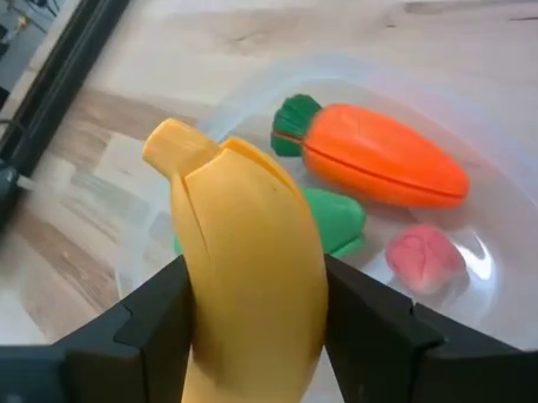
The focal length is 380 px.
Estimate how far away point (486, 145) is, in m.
0.175
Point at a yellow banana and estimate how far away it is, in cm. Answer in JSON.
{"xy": [247, 254], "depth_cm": 7.6}
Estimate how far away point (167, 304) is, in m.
0.074
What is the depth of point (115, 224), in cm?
30.4
